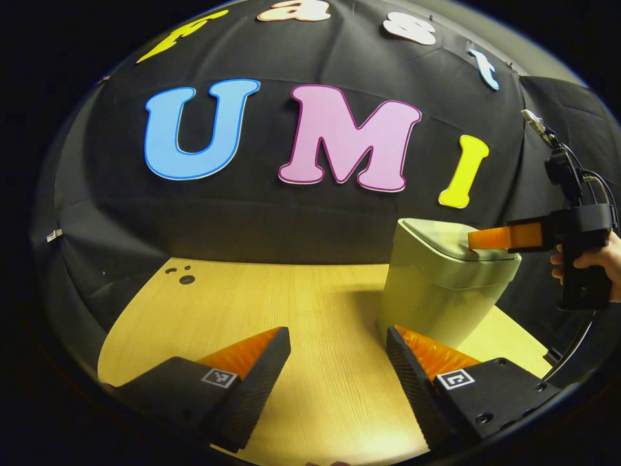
sensor-to-point at (x=296, y=299) distance	52 cm.
nearest to cam (the light wooden table at (x=259, y=304)|the pale green desktop bin at (x=440, y=298))	The pale green desktop bin.
the point at (x=394, y=309) observed depth	36 cm.
depth of the point at (x=449, y=117)	42 cm.
measured depth of the point at (x=300, y=162)	49 cm.
the point at (x=229, y=359) camera distance	9 cm.
depth at the point at (x=414, y=291)	29 cm.
the point at (x=423, y=210) depth estimate	57 cm.
